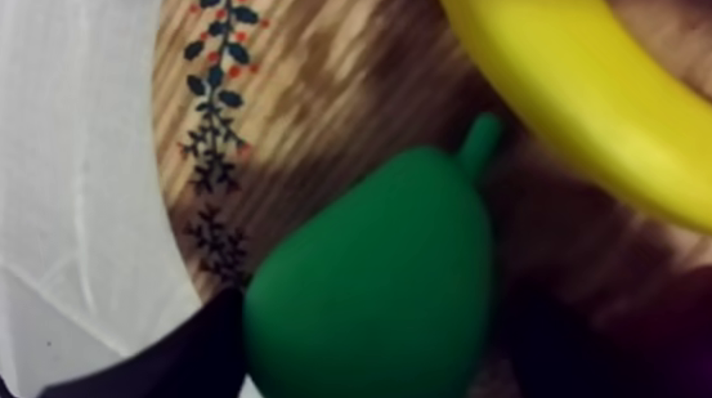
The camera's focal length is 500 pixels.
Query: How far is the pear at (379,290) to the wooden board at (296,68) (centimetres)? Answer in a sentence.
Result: The vector from the pear at (379,290) to the wooden board at (296,68) has a length of 6.9 cm.
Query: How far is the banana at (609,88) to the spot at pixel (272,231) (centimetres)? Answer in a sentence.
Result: The vector from the banana at (609,88) to the spot at pixel (272,231) has a length of 10.6 cm.
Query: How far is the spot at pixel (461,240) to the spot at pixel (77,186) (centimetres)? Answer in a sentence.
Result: The vector from the spot at pixel (461,240) to the spot at pixel (77,186) has a length of 16.0 cm.
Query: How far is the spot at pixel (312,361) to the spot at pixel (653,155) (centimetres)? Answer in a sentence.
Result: The vector from the spot at pixel (312,361) to the spot at pixel (653,155) has a length of 8.0 cm.
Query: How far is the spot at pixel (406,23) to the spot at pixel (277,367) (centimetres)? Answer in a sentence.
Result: The vector from the spot at pixel (406,23) to the spot at pixel (277,367) has a length of 9.1 cm.
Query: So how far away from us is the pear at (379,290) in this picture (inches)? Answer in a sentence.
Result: Relative to the camera, the pear at (379,290) sits at a depth of 3.9 in.
